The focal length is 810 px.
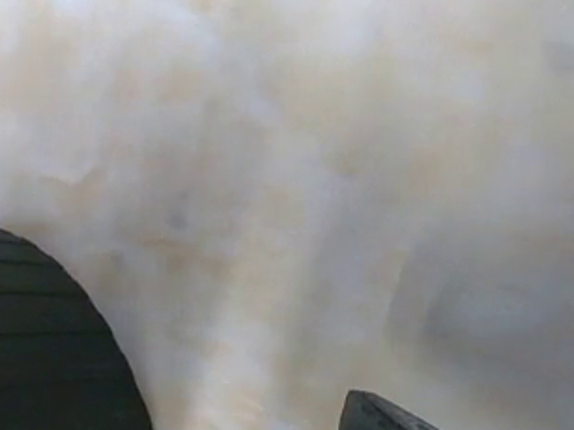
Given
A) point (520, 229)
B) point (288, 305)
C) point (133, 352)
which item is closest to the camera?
point (520, 229)

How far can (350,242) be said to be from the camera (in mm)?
171

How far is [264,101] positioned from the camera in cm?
18.6

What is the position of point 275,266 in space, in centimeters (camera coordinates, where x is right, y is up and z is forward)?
(-0.3, -1.1, 18.2)

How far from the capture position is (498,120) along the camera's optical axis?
155mm

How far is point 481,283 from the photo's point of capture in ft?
0.510

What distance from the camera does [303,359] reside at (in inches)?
6.98

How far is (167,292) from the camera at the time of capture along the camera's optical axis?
0.660 ft

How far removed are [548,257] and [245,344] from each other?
0.226ft

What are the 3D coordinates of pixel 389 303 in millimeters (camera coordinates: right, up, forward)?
(20, -18, 166)

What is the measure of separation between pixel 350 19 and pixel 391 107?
2.1cm

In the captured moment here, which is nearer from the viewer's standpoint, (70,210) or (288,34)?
(288,34)

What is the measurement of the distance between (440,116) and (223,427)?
3.35 inches

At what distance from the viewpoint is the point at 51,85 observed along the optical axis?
0.231 metres

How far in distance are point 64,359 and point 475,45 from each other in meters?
0.112

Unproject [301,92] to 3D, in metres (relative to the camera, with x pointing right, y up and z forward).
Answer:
(0.002, 0.026, 0.180)

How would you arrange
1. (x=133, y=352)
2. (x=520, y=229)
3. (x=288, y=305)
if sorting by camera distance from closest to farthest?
(x=520, y=229) → (x=288, y=305) → (x=133, y=352)

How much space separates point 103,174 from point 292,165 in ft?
0.202

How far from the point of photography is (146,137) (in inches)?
8.15

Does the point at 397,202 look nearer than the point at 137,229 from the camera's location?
Yes

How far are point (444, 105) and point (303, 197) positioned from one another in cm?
3.4

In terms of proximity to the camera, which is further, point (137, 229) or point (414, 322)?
point (137, 229)

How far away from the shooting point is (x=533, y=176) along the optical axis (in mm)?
151
